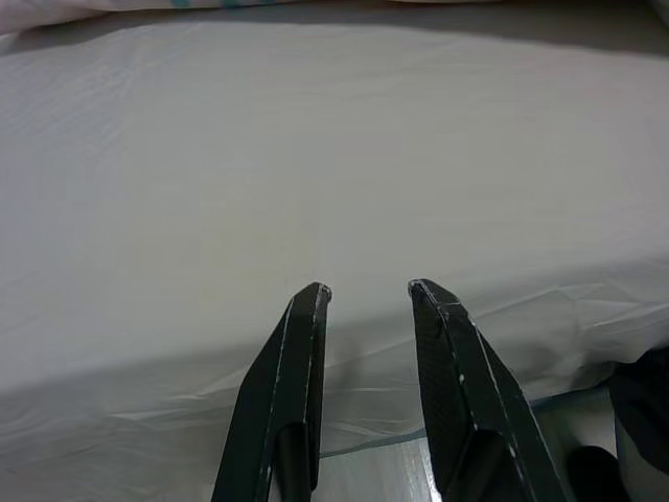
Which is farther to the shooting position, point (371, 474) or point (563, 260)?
point (371, 474)

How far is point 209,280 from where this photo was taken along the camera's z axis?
0.226 meters

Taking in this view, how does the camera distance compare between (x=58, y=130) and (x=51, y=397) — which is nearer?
(x=51, y=397)

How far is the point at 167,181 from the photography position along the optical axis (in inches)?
10.53

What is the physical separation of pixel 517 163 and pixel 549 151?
0.062 ft

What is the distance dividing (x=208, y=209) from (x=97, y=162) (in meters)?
0.106

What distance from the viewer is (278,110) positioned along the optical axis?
281mm

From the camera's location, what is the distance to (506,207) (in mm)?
220

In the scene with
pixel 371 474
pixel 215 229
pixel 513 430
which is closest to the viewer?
pixel 513 430

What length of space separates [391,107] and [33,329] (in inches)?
9.55

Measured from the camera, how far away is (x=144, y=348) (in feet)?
0.709

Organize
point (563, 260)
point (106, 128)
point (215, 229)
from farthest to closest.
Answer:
1. point (106, 128)
2. point (215, 229)
3. point (563, 260)

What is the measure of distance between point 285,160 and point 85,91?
203mm

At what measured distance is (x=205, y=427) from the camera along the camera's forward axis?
0.230 metres

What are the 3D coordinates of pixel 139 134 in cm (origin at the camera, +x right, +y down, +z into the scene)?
(-14.0, -8.1, 29.7)

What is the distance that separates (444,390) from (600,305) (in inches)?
6.42

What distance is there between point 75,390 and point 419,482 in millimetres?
501

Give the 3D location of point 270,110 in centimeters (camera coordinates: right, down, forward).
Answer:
(-4.6, -9.2, 28.2)

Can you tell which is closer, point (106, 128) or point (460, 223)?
point (460, 223)

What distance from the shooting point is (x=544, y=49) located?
10.68 inches

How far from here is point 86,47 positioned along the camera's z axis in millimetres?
372

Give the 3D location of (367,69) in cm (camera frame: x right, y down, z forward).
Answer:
(1.8, -12.1, 28.6)

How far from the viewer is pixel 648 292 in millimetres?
203
